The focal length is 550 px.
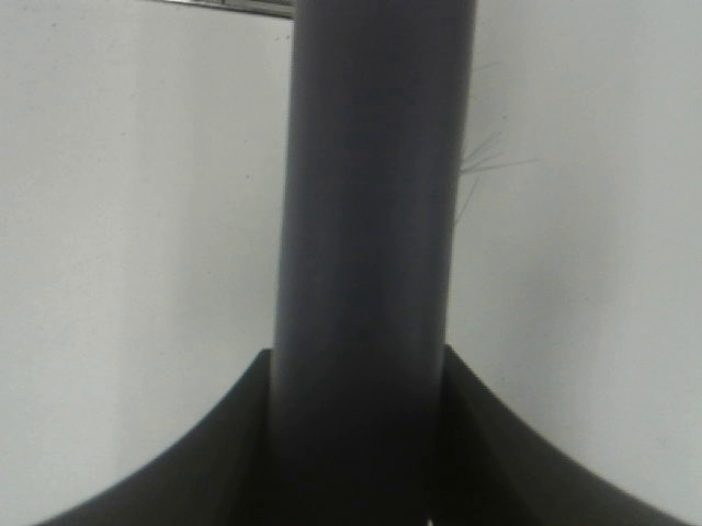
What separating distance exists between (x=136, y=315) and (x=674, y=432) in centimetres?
23.1

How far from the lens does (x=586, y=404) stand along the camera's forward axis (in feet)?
0.768

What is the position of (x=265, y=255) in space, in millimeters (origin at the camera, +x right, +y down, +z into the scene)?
(-31, 4, 201)

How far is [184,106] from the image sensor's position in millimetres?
191

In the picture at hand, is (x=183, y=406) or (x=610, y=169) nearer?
(x=183, y=406)

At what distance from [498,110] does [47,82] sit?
16.0 centimetres

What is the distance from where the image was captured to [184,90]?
191 mm

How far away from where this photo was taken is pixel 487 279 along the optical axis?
22.0cm

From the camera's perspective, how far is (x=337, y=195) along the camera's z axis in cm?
9.2

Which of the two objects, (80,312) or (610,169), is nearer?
(80,312)

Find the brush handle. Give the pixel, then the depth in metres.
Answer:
(369, 240), 0.091 metres

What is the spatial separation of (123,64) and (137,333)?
0.093 meters

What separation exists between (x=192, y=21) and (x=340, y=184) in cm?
13.0

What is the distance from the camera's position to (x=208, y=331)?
19.9 centimetres

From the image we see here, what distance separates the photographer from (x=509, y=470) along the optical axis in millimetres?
71

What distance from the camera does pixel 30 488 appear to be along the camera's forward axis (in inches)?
7.52

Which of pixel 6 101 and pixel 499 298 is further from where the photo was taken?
pixel 499 298

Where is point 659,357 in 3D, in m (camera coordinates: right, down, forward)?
(0.133, 0.049, 0.239)
